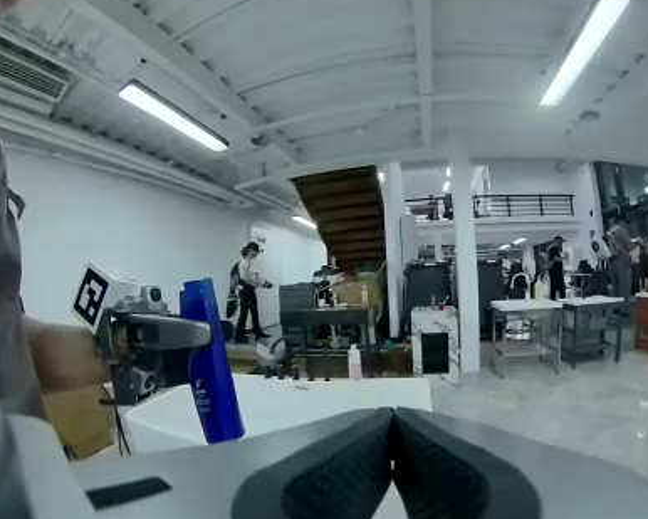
1. What's the as-the-crow-flies distance from the point at [492, 331] to the point at [408, 350] (centimeters)? A rough figure will do.
106
2. Give a pixel on a bottle, and its distance along the optical axis in centimeters. (Use 'N/A' if it's out of view.)
[209, 361], 25 cm
